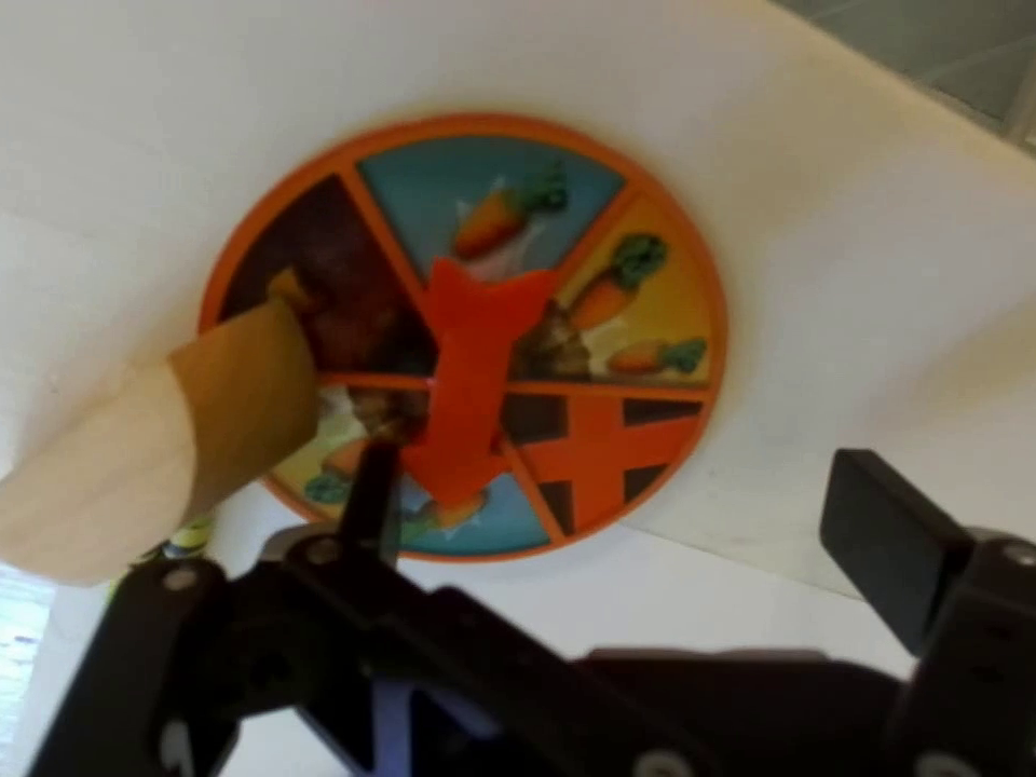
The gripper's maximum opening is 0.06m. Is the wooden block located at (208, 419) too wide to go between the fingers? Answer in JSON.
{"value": false}
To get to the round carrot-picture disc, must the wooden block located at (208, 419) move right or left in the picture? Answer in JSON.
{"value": "right"}
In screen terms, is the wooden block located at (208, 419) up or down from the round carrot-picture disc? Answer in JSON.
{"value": "down"}
